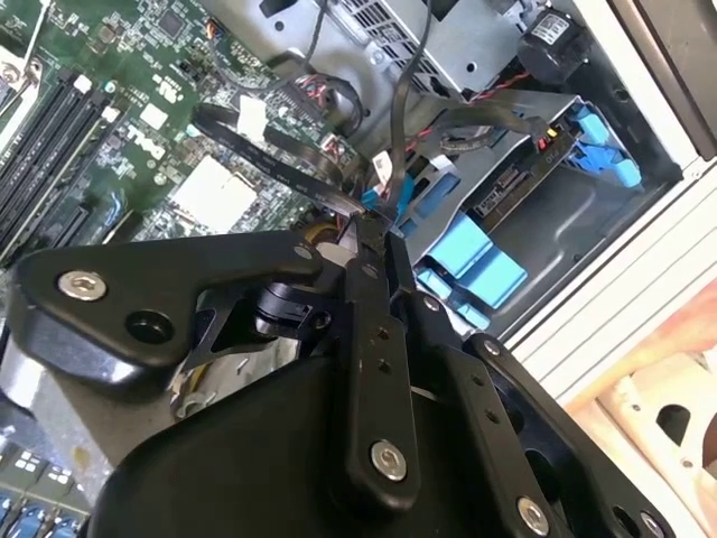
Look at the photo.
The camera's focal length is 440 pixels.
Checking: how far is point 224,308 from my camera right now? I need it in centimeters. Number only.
9.6
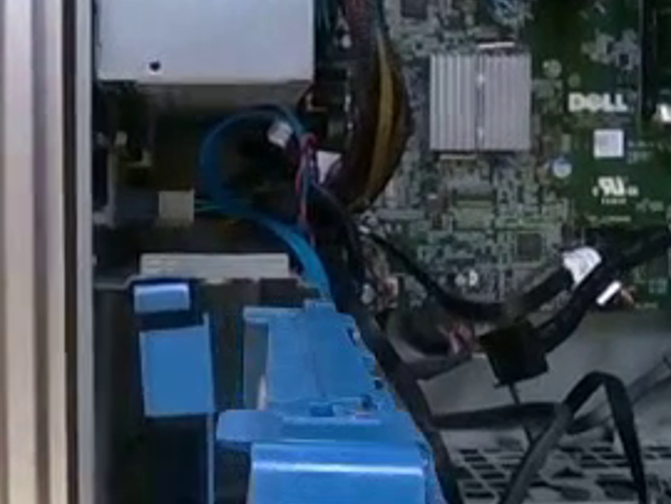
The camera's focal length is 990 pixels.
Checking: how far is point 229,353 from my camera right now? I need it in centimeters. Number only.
29.9
